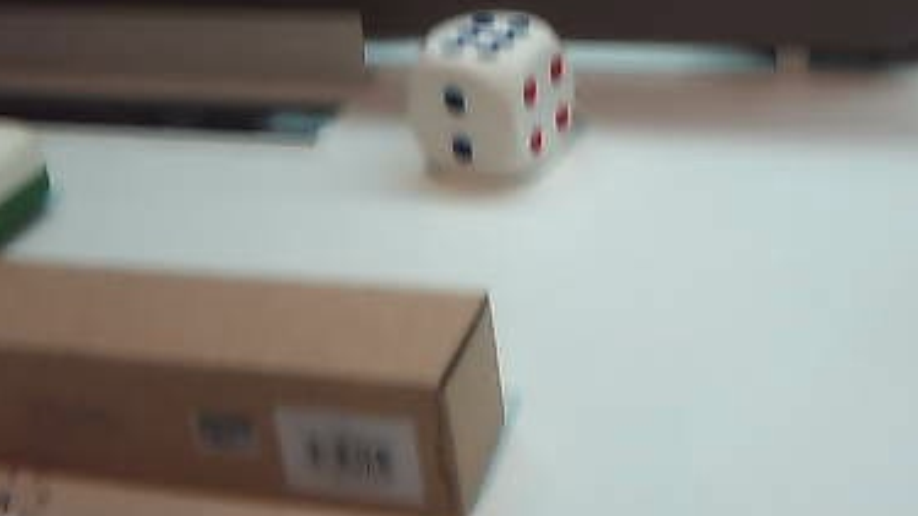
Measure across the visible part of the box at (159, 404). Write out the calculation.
Real size: about 8.8 cm
Edges: (154, 481), (170, 273)
Apparent size = sqrt((170 - 154)^2 + (481 - 273)^2) = 209 px
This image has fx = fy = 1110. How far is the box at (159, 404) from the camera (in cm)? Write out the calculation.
Depth = focal length * real size / apparent size = 1110 * 8.8 / 209 = 46.7 cm
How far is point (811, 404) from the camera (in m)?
0.492
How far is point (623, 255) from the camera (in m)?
0.610
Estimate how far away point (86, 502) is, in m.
0.472
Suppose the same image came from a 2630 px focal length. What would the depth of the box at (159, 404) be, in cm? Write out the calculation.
Depth = focal length * real size / apparent size = 2630 * 8.8 / 209 = 110.7 cm
